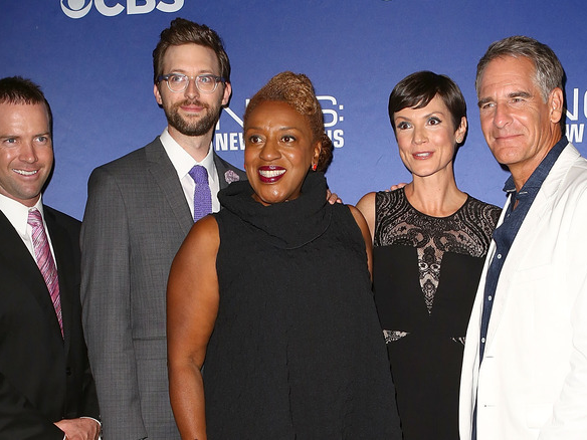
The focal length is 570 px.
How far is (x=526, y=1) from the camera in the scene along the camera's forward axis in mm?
2926

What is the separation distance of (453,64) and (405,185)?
2.75 feet

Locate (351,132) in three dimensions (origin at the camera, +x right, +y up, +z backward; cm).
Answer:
(32, 48, -311)

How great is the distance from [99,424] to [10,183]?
1080 mm

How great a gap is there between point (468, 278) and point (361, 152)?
1.08m

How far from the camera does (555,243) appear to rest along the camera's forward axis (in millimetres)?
1738

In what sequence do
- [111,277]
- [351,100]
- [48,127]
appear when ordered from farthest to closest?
1. [351,100]
2. [48,127]
3. [111,277]

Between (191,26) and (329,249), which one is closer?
(329,249)

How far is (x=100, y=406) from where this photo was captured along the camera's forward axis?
6.98 feet

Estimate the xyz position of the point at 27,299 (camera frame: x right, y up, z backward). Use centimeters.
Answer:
(-104, -31, -221)

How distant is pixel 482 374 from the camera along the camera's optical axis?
1862mm

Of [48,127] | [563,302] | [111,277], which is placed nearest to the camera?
[563,302]

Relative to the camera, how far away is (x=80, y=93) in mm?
3260

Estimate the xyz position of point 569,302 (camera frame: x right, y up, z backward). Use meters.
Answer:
(0.82, -0.25, -1.68)

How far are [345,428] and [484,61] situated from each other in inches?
54.3

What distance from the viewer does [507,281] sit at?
6.10 ft

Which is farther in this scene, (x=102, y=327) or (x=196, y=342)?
(x=102, y=327)

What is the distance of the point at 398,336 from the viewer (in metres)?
2.29

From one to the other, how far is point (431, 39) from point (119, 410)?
2.35 metres

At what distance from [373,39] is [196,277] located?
190 centimetres

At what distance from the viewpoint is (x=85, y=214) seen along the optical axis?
7.25 feet

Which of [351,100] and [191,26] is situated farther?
[351,100]

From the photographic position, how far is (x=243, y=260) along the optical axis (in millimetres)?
1689
